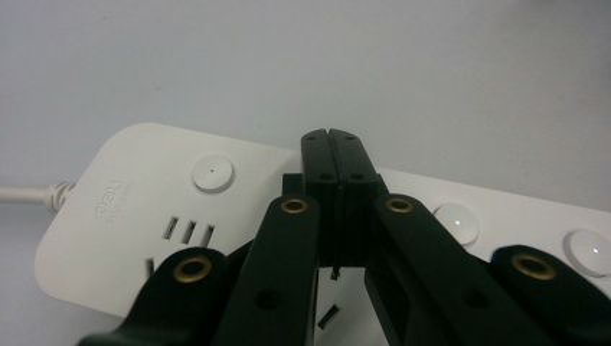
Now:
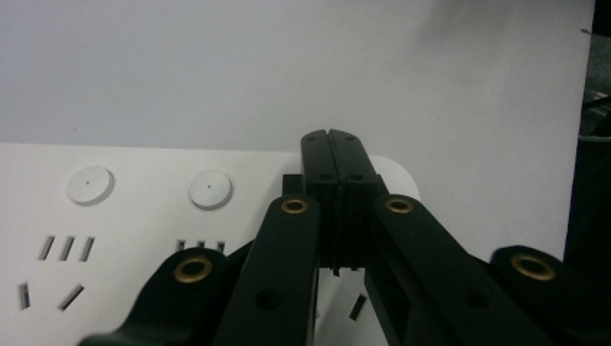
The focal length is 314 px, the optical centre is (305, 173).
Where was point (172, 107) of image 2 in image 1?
[352, 118]
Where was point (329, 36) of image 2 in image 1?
[509, 63]
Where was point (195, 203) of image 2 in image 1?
moved
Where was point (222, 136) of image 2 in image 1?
[407, 156]
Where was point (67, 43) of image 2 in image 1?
[244, 40]
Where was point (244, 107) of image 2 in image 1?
[426, 128]
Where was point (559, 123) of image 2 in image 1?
out of view
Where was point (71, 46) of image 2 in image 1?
[249, 43]
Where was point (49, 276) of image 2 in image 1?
hidden
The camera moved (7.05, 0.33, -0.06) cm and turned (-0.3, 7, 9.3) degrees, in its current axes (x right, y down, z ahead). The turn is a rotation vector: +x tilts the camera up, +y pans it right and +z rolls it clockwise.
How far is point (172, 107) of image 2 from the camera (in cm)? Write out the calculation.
Same point in image 1: (352, 118)
Lens distortion: small
With the camera's turn undone = (352, 118) rotated by (0.3, -7, -9.3) degrees = (304, 113)
Shift in x = 304 - 172 = 132 px
Pixels from centre = 304 - 305 = -1 px
Depth = (focal length × move right - pixels from centre × move ahead) / shift = (314 × 7.05 - (-1) × (-0.06)) / 132 = (2213.7 - 0.06) / 132 = 2213.64 / 132 = 16.8 cm
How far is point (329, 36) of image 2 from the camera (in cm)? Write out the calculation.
Same point in image 1: (509, 63)
Lens distortion: small
With the camera's turn undone = (509, 63) rotated by (0.3, -7, -9.3) degrees = (440, 42)
Shift in x = 440 - 329 = 111 px
Pixels from centre = 440 - 305 = 135 px
Depth = (focal length × move right - pixels from centre × move ahead) / shift = (314 × 7.05 - 135 × (-0.06)) / 111 = (2213.7 - (-8.1)) / 111 = 2221.8 / 111 = 20.0 cm
